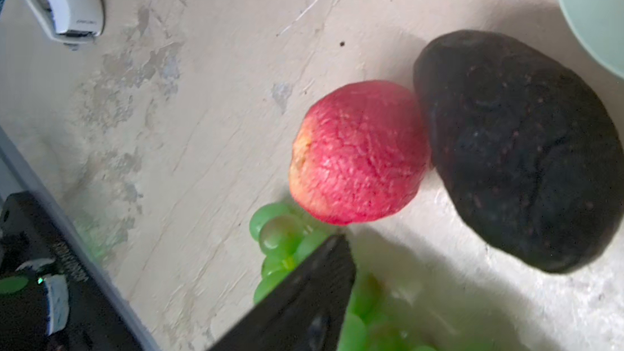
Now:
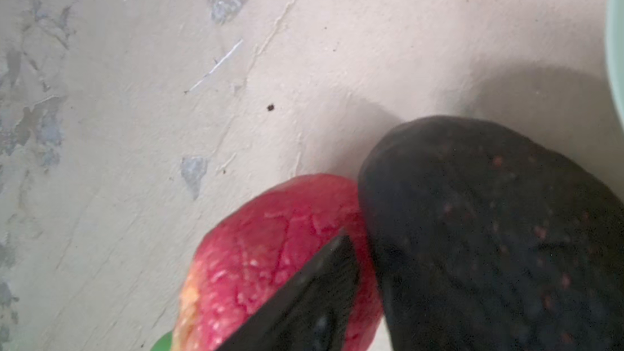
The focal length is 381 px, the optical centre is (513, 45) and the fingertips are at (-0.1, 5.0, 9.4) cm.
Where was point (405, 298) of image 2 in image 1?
[445, 120]
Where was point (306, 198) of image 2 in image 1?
[376, 86]
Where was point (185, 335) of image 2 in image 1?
[301, 162]
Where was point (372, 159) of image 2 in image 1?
[424, 52]
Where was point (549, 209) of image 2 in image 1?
[535, 68]
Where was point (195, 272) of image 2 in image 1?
[307, 125]
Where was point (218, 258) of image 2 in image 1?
[324, 112]
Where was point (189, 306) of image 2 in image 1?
[303, 146]
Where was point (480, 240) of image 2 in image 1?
[491, 81]
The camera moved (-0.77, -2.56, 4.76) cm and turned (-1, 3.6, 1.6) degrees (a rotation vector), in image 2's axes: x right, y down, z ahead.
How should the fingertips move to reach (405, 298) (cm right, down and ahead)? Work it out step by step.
Same point in image 1: (445, 120)
Lens distortion: small
With the camera's turn undone = (445, 120) rotated by (1, -3.6, -1.6) degrees = (422, 116)
Disparity in y = 116 - 298 = -182 px
Pixels from centre = 116 - 45 = 71 px
Depth = (focal length * move down - pixels from centre * move ahead) / disparity = (381 * (-2.56) - 71 * 4.76) / (-182) = (-975.36 - 337.96) / (-182) = -1313.32 / (-182) = 7.2 cm
Right of the camera ≈ -2.0 cm
Down from the camera ≈ 4.5 cm
Offset = (right, down, depth) - fingertips = (-2.0, 4.5, 7.2) - (-0.1, 5.0, 9.4) = (-1.9, -0.5, -2.2) cm
Between the fingers? maybe
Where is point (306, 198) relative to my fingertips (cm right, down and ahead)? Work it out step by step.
Same point in image 1: (376, 86)
Lens distortion: small
With the camera's turn undone = (376, 86) rotated by (1, -3.6, -1.6) degrees = (350, 84)
Disparity in y = 84 - 198 = -114 px
Pixels from centre = 84 - 45 = 39 px
Depth = (focal length * move down - pixels from centre * move ahead) / disparity = (381 * (-2.56) - 39 * 4.76) / (-114) = (-975.36 - 185.64) / (-114) = -1161 / (-114) = 10.2 cm
Right of the camera ≈ -5.6 cm
Down from the camera ≈ 3.8 cm
Offset = (right, down, depth) - fingertips = (-5.6, 3.8, 10.2) - (-0.1, 5.0, 9.4) = (-5.5, -1.2, 0.8) cm
Between the fingers? no
